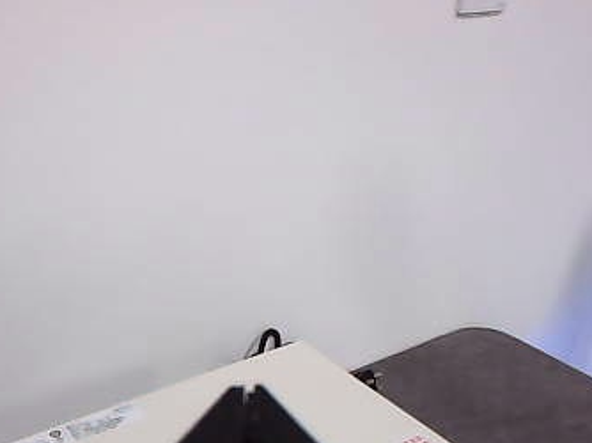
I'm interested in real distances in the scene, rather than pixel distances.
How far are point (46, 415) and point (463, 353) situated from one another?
2.020 ft

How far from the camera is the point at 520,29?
43.92 inches

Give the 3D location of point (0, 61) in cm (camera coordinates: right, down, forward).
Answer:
(-24.9, -13.6, 67.2)

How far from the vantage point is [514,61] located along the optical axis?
1.131m

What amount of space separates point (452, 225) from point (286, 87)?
38.4 centimetres

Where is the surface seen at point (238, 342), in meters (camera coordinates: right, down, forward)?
(-0.069, 0.147, 0.964)

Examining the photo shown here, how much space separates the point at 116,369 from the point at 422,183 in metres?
0.474

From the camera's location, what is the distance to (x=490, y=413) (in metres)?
1.041

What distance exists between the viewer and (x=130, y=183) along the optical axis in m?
0.793

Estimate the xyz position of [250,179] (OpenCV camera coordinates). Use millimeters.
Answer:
(-50, -46, 891)

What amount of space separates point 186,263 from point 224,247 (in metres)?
0.050

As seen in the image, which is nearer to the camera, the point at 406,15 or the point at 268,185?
the point at 268,185

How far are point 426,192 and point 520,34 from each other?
249mm

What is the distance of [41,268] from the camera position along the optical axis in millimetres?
762

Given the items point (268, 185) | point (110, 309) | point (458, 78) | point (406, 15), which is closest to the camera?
point (110, 309)

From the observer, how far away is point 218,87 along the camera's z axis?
0.827 m

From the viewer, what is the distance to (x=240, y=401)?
122mm

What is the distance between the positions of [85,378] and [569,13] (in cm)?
83.1

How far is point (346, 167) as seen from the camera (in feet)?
3.224

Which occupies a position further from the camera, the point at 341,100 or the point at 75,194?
the point at 341,100

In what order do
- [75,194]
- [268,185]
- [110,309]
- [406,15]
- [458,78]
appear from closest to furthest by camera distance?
1. [75,194]
2. [110,309]
3. [268,185]
4. [406,15]
5. [458,78]

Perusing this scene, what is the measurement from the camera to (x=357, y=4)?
3.002 ft

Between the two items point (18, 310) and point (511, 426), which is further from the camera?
point (511, 426)
